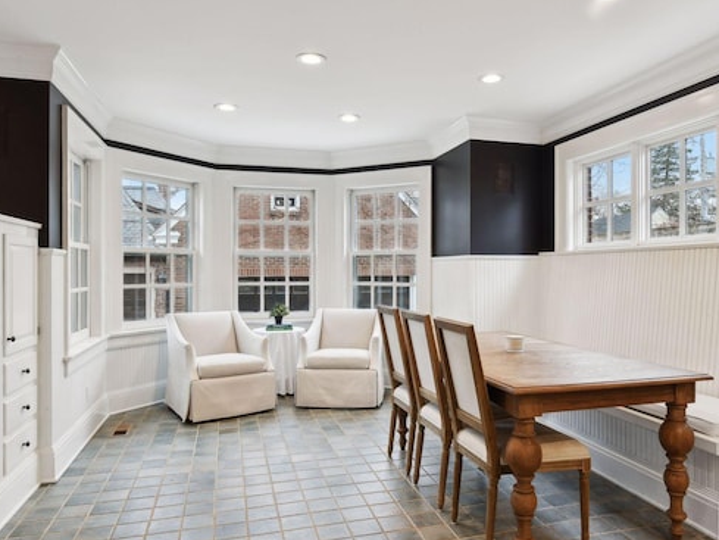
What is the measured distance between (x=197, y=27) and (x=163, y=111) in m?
1.70

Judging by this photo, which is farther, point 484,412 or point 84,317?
point 84,317

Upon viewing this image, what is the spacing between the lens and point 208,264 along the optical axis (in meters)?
5.65

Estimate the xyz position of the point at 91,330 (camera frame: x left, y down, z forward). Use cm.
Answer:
(215, 49, 453)

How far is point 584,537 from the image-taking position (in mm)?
2403

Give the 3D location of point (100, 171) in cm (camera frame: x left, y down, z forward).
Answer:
(212, -81, 463)

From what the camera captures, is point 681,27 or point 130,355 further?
point 130,355

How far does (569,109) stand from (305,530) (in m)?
3.57

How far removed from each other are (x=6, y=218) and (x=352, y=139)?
10.5 feet

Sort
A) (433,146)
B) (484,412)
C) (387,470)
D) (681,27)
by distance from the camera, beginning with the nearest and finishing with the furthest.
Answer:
(484,412) < (681,27) < (387,470) < (433,146)

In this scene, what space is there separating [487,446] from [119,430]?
3.10 metres

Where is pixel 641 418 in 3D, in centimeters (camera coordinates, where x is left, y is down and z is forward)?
(-149, 78, 279)

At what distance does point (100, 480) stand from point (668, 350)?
11.6ft

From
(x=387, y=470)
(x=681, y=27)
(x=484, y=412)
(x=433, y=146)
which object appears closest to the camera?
(x=484, y=412)

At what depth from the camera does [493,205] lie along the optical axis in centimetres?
468

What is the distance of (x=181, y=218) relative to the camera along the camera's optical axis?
5.55 m

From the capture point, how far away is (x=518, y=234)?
4742 millimetres

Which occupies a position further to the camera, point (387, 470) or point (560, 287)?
point (560, 287)

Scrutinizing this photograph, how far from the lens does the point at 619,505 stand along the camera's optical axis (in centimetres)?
283

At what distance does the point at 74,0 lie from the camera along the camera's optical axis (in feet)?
8.95

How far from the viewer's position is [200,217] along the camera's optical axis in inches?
222

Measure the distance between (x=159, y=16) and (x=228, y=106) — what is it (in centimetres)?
151

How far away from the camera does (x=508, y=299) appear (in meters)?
4.69
